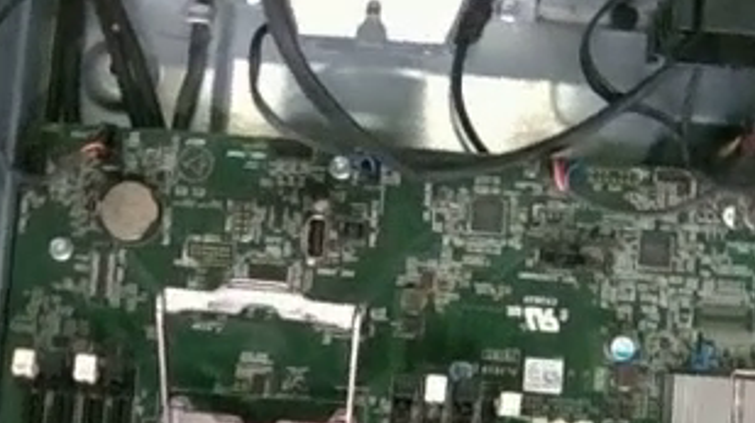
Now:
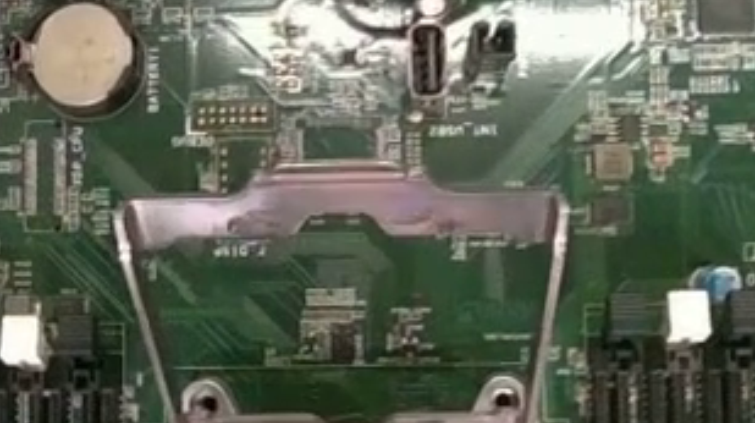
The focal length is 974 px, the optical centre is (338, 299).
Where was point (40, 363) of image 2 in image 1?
[93, 380]
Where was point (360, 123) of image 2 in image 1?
[280, 263]
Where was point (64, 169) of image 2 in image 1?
[113, 271]
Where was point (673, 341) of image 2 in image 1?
[427, 400]
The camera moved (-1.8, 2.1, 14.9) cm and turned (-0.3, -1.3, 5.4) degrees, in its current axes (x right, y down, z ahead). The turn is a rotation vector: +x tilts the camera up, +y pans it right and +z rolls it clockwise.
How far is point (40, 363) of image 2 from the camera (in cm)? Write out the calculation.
In image 1: (93, 380)
Lens distortion: small
With the camera's turn undone = (93, 380) rotated by (0.3, 1.3, -5.4) degrees = (125, 396)
Shift in x = 125 - 40 = 85 px
Pixels from centre = 125 - 338 = -213 px
Depth = (focal length * move right - pixels from centre * move ahead) / shift = (974 * (-1.8) - (-213) * 14.9) / 85 = (-1753.2 - (-3173.7)) / 85 = 1420.5 / 85 = 16.7 cm
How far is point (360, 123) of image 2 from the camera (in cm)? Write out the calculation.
In image 1: (280, 263)
Lens distortion: small
With the camera's turn undone = (280, 263) rotated by (0.3, 1.3, -5.4) degrees = (299, 263)
Shift in y = 263 - 123 = 140 px
Pixels from centre = 263 - 299 = -36 px
Depth = (focal length * move down - pixels from centre * move ahead) / shift = (974 * 2.1 - (-36) * 14.9) / 140 = (2045.4 - (-536.4)) / 140 = 2581.8 / 140 = 18.4 cm
